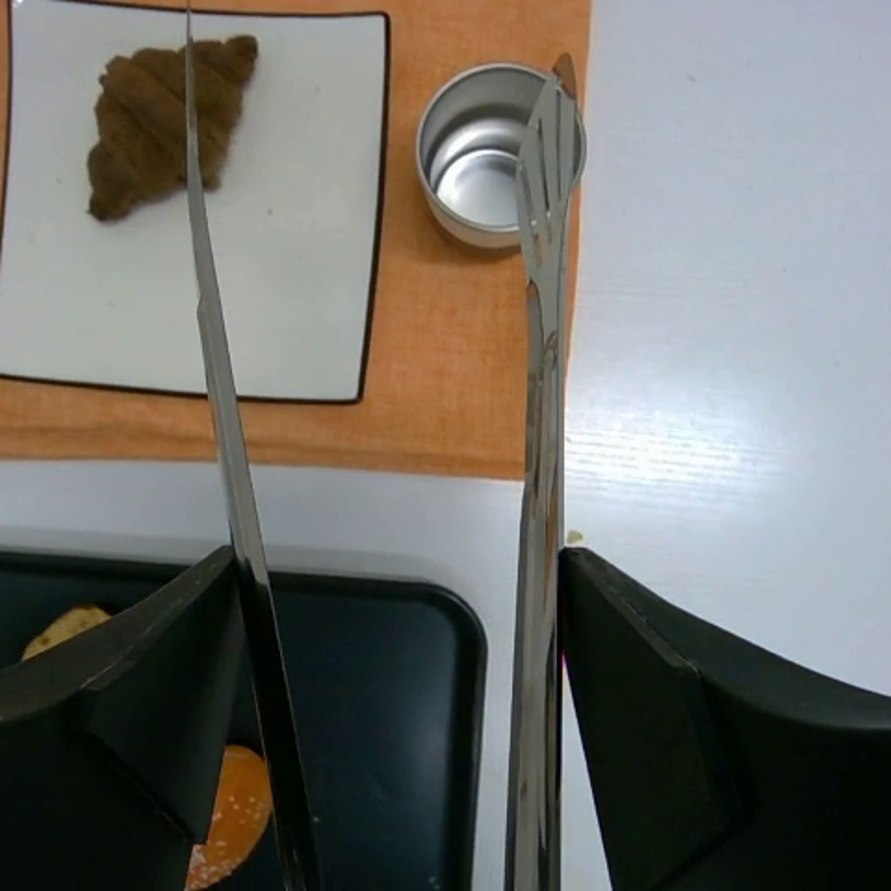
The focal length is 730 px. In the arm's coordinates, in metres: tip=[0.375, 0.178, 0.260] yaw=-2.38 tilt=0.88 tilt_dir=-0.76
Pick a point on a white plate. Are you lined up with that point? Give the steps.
White plate: pixel (97, 297)
Going straight down, the gripper lands at: (433, 502)
Gap right in the picture ≈ -0.187 m
Gap up in the picture ≈ 0.116 m
Picture right, in the arm's axes = (cos(yaw), sin(yaw)) = (cos(-2.38), sin(-2.38)) = (-0.724, -0.690)
Picture up, in the arm's axes = (-sin(yaw), cos(yaw)) = (0.690, -0.724)
Move = gap right × picture right + gap up × picture up = -0.187 × (-0.724, -0.690) + 0.116 × (0.690, -0.724) = (0.215, 0.045) m
Goal = tip + move = (0.375, 0.178) + (0.215, 0.045) = (0.590, 0.223) m
Length of the move = √(0.215² + 0.045²) = 0.220 m
Lined up (within 0.02 m)? 0.220 ≥ 0.02, so no
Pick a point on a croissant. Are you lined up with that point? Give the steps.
Croissant: pixel (138, 156)
Going straight down, the gripper lands at: (433, 502)
Gap right in the picture ≈ -0.150 m
Gap up in the picture ≈ 0.182 m
Picture right, in the arm's axes = (cos(yaw), sin(yaw)) = (cos(-2.38), sin(-2.38)) = (-0.724, -0.690)
Picture up, in the arm's axes = (-sin(yaw), cos(yaw)) = (0.690, -0.724)
Move = gap right × picture right + gap up × picture up = -0.150 × (-0.724, -0.690) + 0.182 × (0.690, -0.724) = (0.234, -0.028) m
Goal = tip + move = (0.375, 0.178) + (0.234, -0.028) = (0.609, 0.150) m
Length of the move = √(0.234² + (-0.028)²) = 0.236 m
Lined up (within 0.02 m)? 0.236 ≥ 0.02, so no
